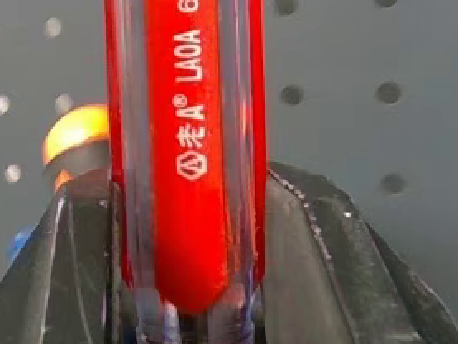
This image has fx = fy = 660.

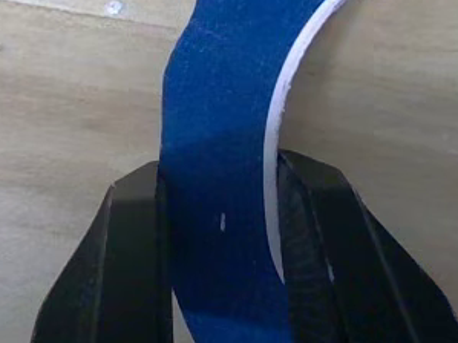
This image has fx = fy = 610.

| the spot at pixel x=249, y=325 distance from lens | 99mm |
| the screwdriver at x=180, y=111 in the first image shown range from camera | 81mm |
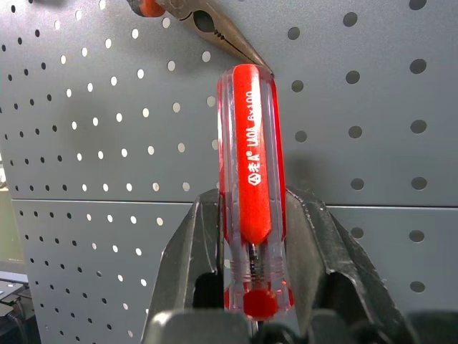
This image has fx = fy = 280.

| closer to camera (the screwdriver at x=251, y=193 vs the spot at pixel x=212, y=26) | The screwdriver at x=251, y=193 |
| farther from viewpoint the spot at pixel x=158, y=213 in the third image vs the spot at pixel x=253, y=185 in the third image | The spot at pixel x=158, y=213 in the third image |
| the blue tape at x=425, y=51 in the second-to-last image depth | 117mm |
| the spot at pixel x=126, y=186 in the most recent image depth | 193mm |
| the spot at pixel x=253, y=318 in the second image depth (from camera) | 99mm |
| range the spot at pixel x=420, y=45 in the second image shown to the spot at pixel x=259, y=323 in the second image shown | 60mm |
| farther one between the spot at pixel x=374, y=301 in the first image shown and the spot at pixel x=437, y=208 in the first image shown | The spot at pixel x=437, y=208 in the first image shown |
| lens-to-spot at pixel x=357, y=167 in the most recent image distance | 126mm |
